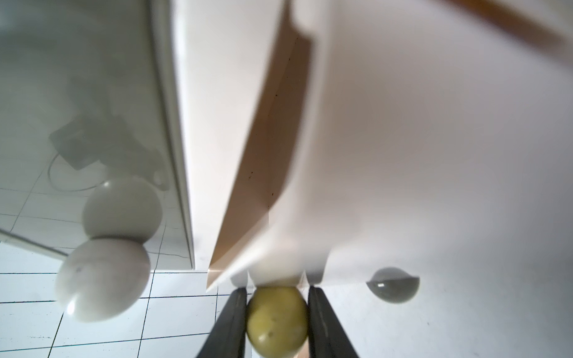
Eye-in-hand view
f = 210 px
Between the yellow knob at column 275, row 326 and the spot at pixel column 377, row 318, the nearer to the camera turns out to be the yellow knob at column 275, row 326.
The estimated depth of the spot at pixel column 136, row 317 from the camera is 47.9 cm.
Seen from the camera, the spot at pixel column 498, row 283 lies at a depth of 10.6 cm.
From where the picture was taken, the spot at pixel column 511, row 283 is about 10.2 cm away.
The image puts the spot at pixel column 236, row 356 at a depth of 6.5 cm.
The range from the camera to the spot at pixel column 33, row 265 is 45.4 cm.
